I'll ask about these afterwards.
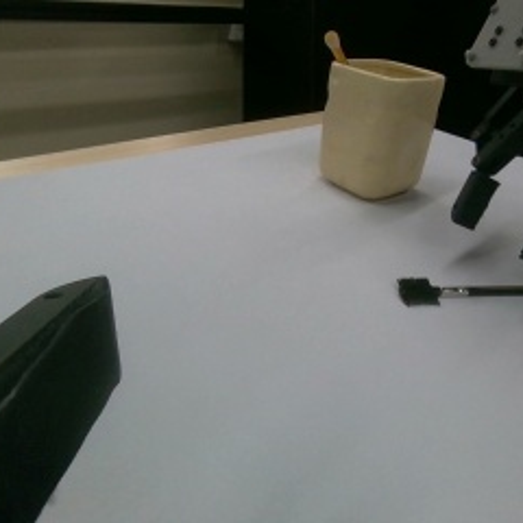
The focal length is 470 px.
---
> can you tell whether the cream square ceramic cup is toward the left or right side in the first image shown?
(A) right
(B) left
A
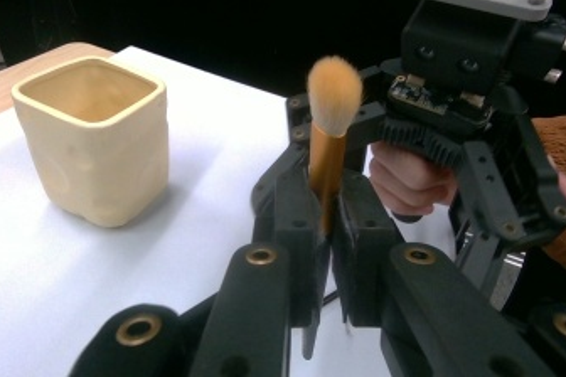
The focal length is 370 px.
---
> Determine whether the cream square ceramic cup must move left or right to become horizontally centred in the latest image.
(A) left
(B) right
B
